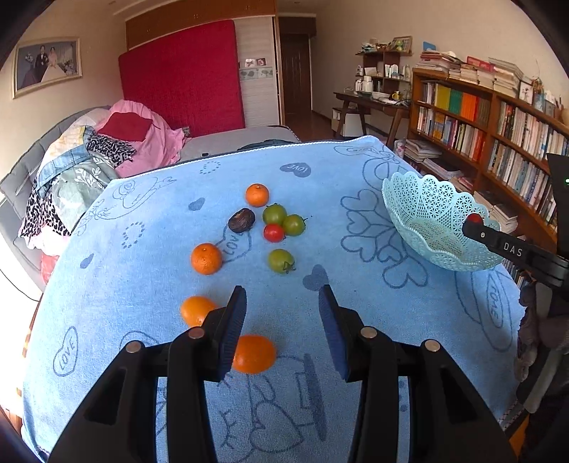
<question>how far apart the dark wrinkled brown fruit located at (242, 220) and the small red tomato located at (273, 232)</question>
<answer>Going straight from the dark wrinkled brown fruit located at (242, 220) to the small red tomato located at (273, 232) covers 4.9 cm.</answer>
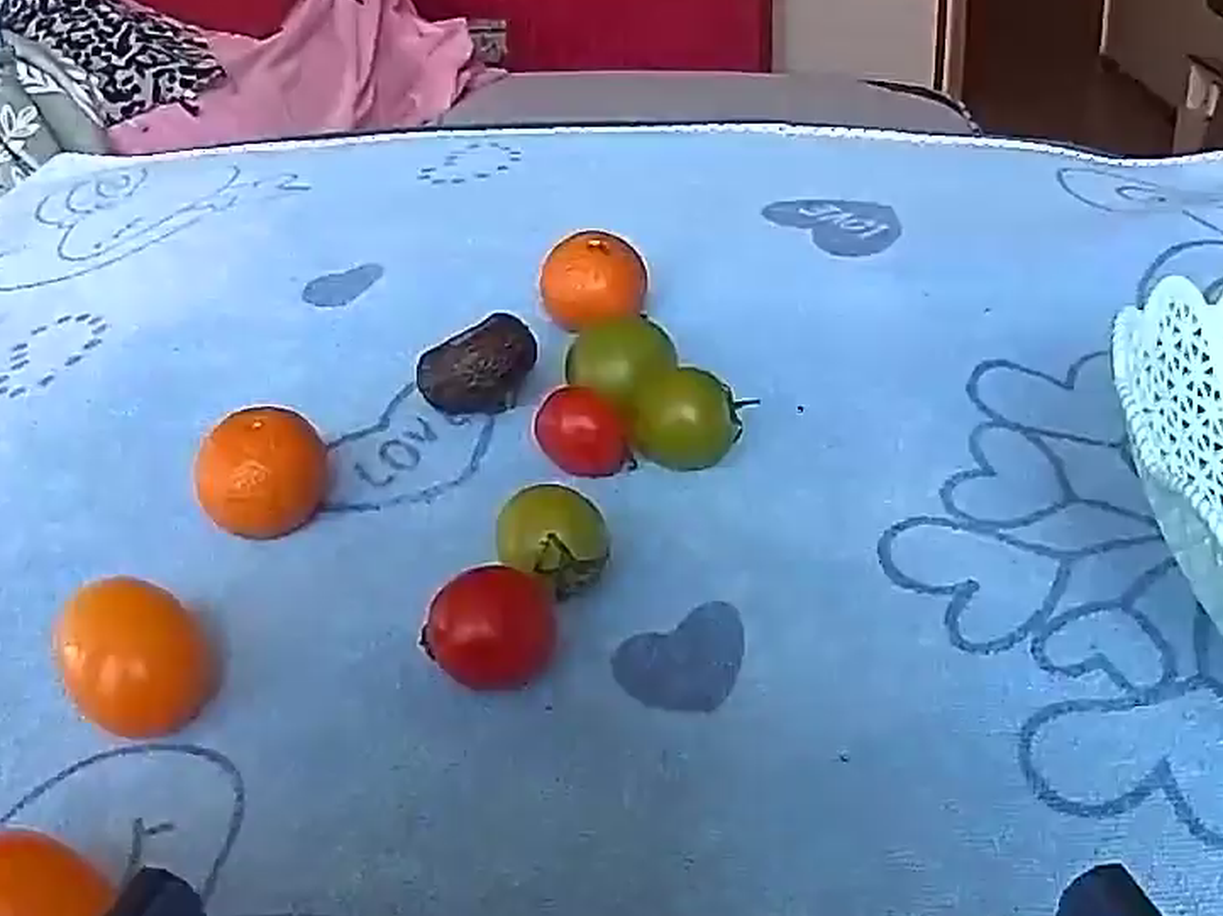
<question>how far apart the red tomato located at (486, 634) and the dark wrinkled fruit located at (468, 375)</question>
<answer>Going straight from the red tomato located at (486, 634) to the dark wrinkled fruit located at (468, 375) covers 11.7 cm.</answer>
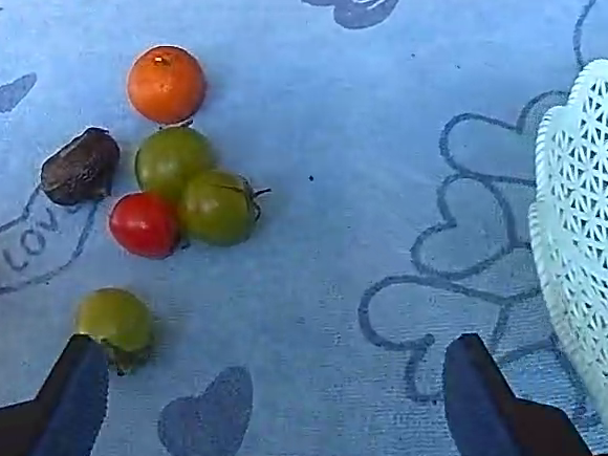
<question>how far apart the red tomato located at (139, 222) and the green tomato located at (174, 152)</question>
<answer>Going straight from the red tomato located at (139, 222) to the green tomato located at (174, 152) covers 3.4 cm.</answer>
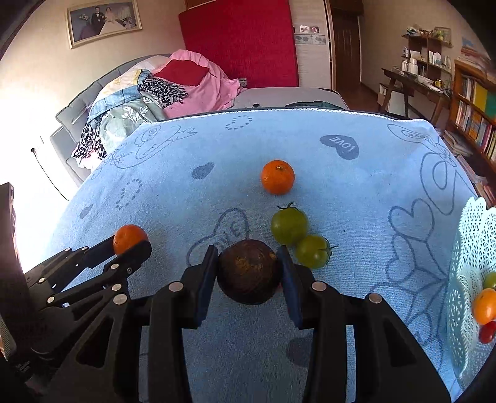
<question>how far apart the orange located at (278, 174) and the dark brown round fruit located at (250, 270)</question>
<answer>Going straight from the orange located at (278, 174) to the dark brown round fruit located at (250, 270) covers 12.9 cm.</answer>
